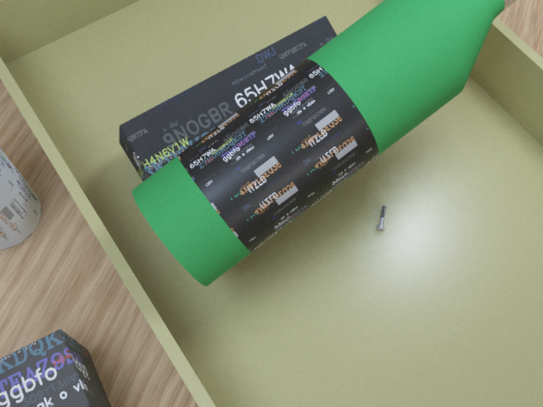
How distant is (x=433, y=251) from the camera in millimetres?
512

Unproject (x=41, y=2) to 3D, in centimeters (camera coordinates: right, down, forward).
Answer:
(-22.1, -19.4, 56.3)

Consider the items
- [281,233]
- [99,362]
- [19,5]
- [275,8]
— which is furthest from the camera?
[275,8]

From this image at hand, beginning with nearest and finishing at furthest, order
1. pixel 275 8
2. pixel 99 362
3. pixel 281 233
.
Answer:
1. pixel 99 362
2. pixel 281 233
3. pixel 275 8

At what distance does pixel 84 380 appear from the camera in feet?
1.333

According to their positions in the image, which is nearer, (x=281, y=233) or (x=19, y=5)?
(x=281, y=233)

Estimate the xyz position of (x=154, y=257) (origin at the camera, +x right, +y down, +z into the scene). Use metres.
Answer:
(-0.101, 0.047, 0.507)

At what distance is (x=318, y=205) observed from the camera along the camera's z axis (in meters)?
0.530

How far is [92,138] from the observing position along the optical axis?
21.98 inches

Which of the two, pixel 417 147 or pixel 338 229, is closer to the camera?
pixel 338 229

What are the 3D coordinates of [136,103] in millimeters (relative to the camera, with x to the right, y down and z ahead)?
(-133, -99, 577)

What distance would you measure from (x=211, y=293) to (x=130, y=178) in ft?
0.445

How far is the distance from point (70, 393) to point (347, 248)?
0.250 metres

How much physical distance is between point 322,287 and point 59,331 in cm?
21.1

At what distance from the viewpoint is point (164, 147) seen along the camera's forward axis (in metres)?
0.461

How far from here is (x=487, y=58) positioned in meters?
0.559

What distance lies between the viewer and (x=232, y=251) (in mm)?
398

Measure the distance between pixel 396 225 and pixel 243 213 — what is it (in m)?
0.188

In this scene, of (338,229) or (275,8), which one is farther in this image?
(275,8)

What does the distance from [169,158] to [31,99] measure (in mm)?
205

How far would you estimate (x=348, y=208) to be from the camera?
1.735ft

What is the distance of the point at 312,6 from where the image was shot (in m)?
0.633

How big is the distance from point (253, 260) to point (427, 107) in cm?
19.7
